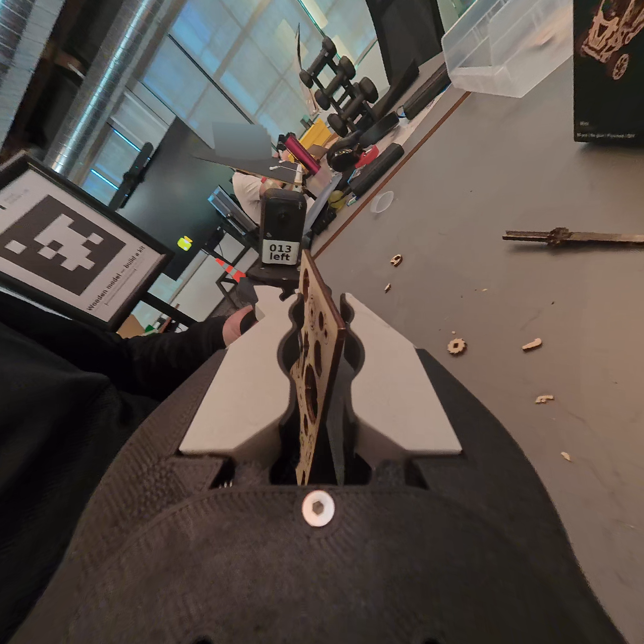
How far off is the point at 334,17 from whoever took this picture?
150.3in
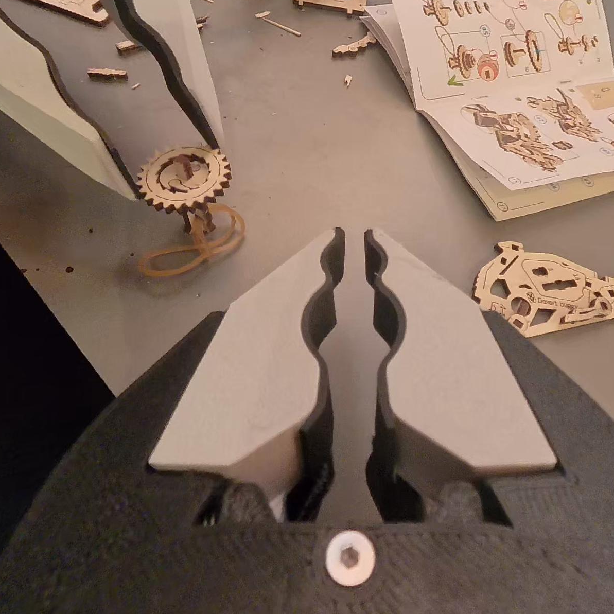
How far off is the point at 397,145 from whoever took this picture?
8.6in
